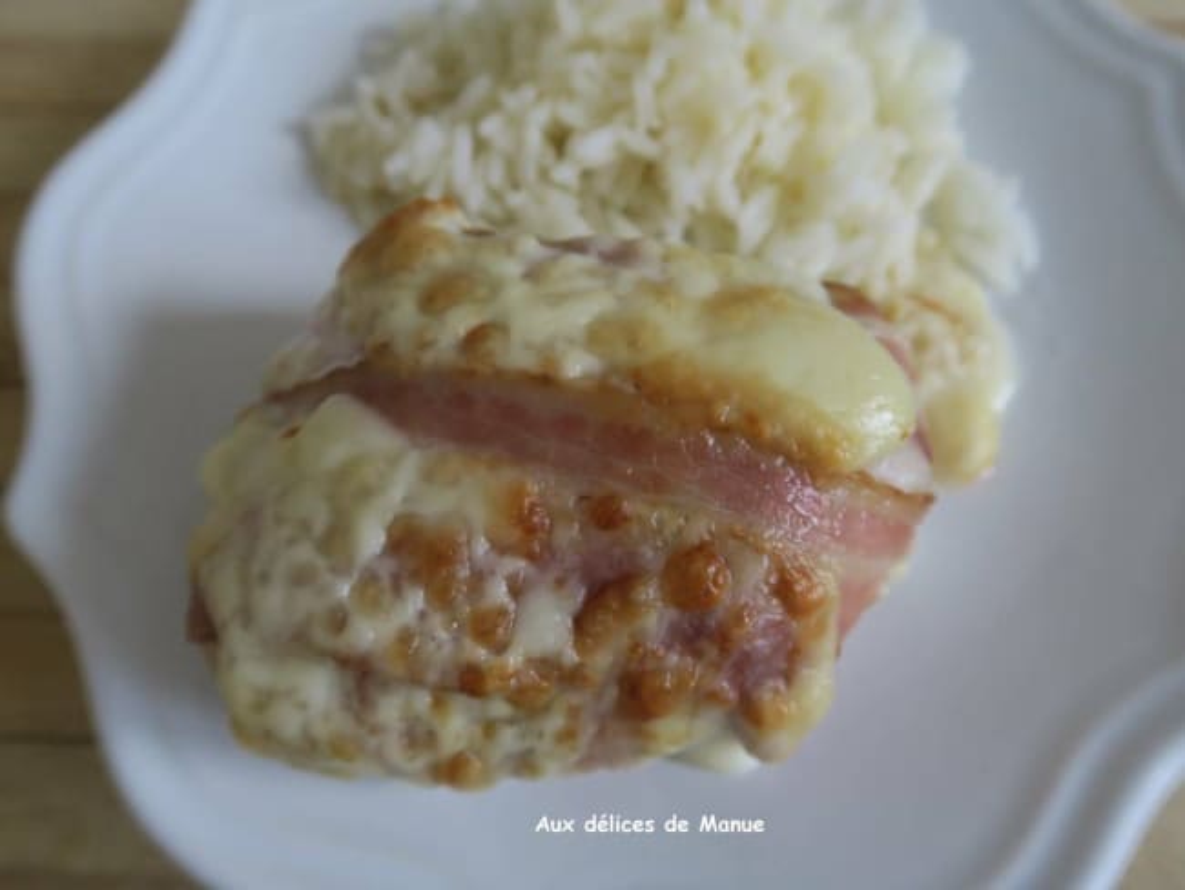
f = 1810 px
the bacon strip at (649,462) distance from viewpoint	30.7 cm.
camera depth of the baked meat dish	30.5 cm.
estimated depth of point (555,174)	39.0 cm.
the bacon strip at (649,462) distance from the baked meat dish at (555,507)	1.8 cm.
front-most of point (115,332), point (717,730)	Point (717,730).
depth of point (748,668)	30.4 cm.
